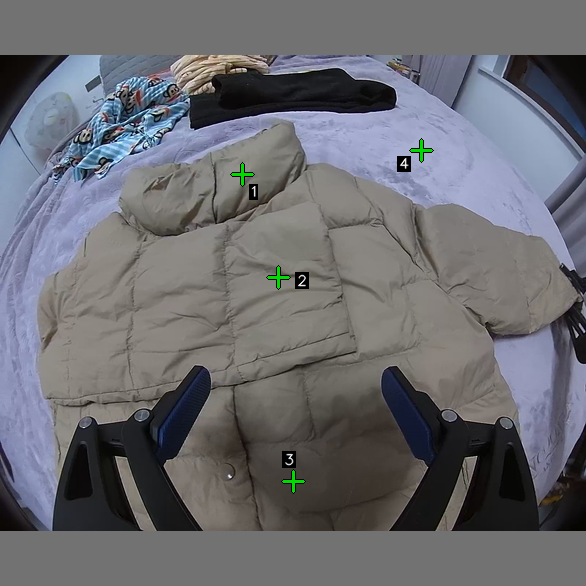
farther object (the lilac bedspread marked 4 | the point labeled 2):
the lilac bedspread marked 4
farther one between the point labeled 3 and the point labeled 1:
the point labeled 1
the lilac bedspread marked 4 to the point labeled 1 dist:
34 cm
